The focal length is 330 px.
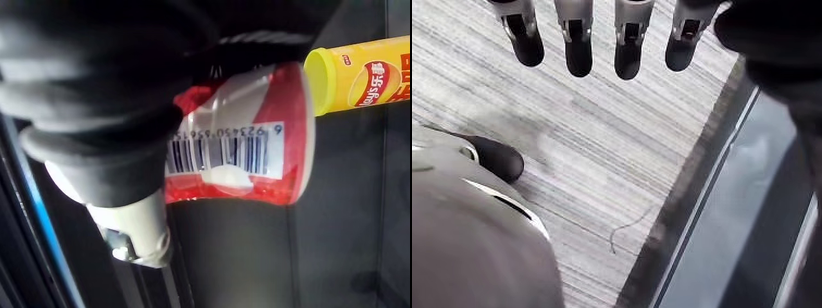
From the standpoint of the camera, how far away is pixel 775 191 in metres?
0.57

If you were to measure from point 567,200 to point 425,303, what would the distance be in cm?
50.4

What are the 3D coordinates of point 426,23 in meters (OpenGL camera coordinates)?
(-0.317, 0.217, -0.547)

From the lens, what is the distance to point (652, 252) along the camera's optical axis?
0.63 metres

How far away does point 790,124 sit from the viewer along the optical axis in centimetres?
58.2

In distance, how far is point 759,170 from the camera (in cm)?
56.6

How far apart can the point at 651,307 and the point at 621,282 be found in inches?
3.79

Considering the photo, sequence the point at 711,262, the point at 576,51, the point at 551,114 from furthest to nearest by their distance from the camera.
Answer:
1. the point at 551,114
2. the point at 711,262
3. the point at 576,51

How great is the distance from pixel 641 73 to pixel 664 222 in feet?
0.96

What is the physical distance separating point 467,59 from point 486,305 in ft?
1.78

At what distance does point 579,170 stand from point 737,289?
33.4 cm

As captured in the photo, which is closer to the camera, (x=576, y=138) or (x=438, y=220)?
(x=438, y=220)

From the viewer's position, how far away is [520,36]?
0.14 metres

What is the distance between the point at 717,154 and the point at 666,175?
4.51 inches

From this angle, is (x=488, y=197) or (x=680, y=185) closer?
(x=488, y=197)

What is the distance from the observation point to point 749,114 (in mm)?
566

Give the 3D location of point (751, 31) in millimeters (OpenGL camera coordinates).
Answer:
(28, 26, -70)

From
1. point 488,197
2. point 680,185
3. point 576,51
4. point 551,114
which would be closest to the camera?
point 576,51

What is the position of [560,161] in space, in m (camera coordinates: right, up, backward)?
(-0.102, -0.013, -0.594)

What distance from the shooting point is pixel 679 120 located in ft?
2.17

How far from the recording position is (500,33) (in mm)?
576

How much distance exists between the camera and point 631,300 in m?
0.61

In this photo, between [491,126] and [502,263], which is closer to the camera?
[502,263]
